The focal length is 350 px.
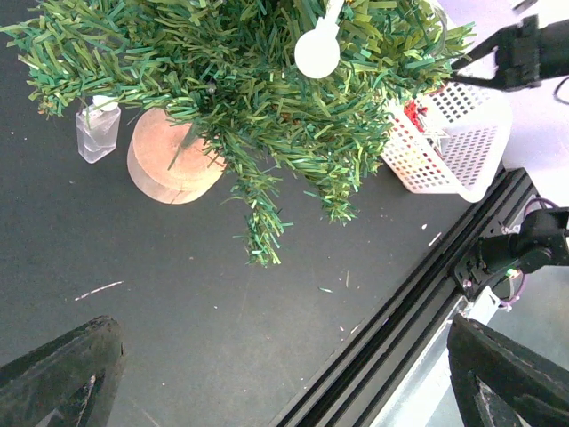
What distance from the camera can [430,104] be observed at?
0.650m

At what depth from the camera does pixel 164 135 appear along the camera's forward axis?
0.335 m

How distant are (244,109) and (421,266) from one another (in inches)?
17.06

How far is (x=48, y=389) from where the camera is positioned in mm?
67

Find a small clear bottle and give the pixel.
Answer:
[96, 129]

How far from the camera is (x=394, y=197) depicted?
55.3 centimetres

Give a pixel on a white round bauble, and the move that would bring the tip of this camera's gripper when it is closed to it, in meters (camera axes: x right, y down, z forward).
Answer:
(317, 53), offset (0.010, -0.088, 0.022)

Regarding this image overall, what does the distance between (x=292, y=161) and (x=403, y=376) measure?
1.249 ft

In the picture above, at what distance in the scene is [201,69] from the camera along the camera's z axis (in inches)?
8.93

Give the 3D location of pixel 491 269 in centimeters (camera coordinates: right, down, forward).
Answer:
(35.5, 9.3, 59.9)

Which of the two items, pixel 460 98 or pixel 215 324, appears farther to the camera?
pixel 460 98

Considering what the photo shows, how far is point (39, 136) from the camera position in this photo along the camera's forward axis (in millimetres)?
327

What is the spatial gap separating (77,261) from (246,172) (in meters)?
0.198

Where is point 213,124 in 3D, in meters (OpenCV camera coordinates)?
(-0.051, -0.065, 0.246)

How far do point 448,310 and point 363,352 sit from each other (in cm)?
18.3

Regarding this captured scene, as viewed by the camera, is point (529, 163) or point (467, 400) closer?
point (467, 400)

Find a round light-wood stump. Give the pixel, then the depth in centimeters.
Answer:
(172,172), 33.5 centimeters

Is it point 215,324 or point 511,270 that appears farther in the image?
point 511,270

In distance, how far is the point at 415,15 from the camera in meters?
0.124

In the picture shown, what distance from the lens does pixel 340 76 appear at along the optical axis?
0.140 metres
